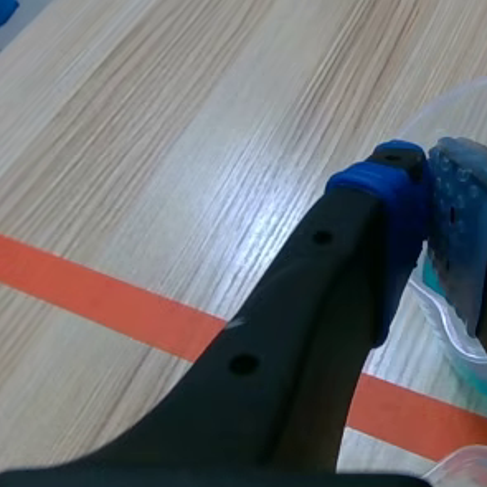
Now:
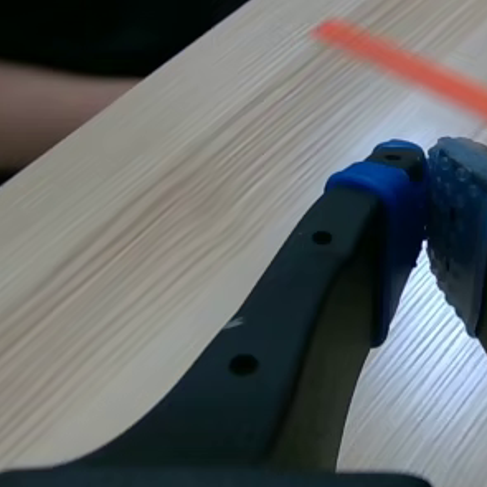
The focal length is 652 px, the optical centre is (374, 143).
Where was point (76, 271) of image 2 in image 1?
out of view
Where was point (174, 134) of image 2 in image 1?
out of view
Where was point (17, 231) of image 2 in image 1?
out of view
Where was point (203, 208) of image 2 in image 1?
out of view
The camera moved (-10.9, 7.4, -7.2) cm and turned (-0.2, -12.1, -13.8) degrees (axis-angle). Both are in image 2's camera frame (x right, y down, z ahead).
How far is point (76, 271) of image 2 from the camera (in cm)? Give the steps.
Same point in image 1: out of view, so can't triangulate
Depth: about 33.2 cm
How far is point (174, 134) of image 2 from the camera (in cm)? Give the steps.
Same point in image 1: out of view, so can't triangulate
Depth: about 38.8 cm
